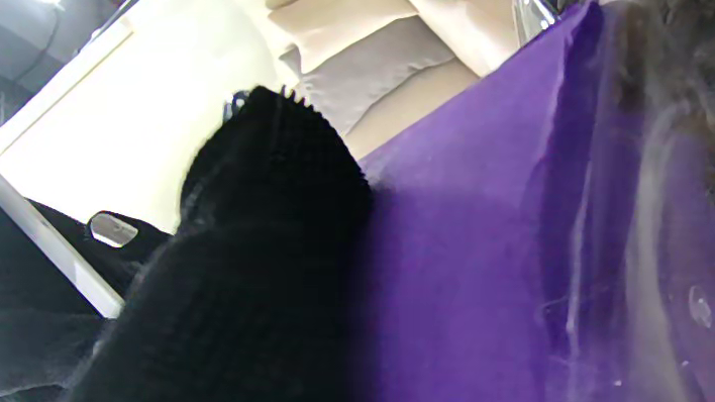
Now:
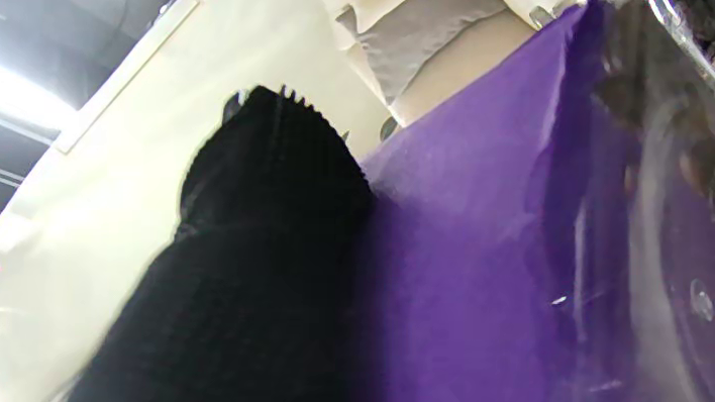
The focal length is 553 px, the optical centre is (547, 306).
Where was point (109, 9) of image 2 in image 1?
[36, 32]
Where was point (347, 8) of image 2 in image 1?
[292, 48]
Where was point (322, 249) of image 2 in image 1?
on the gripper
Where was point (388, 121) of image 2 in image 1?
hidden
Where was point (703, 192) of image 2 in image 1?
on the gripper
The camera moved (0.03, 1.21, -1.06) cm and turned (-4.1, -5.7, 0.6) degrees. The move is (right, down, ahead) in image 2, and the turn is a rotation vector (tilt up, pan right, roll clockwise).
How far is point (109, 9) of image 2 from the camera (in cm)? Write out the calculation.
In image 1: (36, 32)
Lens distortion: too large to triangulate
Estimated depth: about 305.4 cm
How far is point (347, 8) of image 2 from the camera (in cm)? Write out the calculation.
In image 1: (292, 48)
Lens distortion: small
Without the rotation = (292, 48) rotated by (4.1, 5.7, -0.6) degrees = (345, 12)
Disparity in y = 12 - 8 = 4 px, too small to triangulate
Estimated depth: about 86.4 cm
